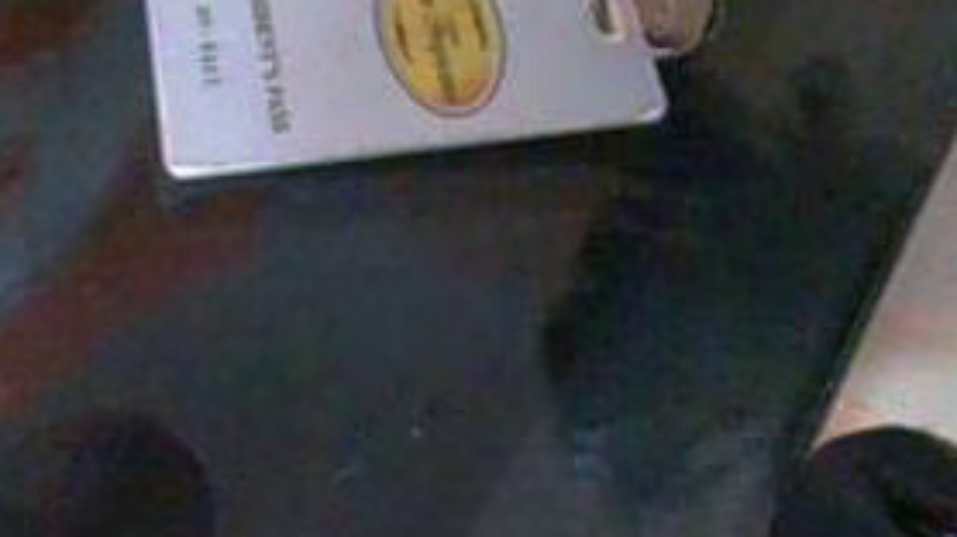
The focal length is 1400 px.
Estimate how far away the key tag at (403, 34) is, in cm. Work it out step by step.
True span ≈ 10.0 cm
Opposite edges: (151, 61), (709, 2)
Span in the image = sqrt((709 - 151)^2 + (61 - 2)^2) = 561 px
Distance from the camera = focal length * true span / span in the image = 1400 * 10.0 / 561 = 25.0 cm
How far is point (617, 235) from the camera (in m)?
0.242
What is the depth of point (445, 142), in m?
0.242
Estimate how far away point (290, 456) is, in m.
0.221
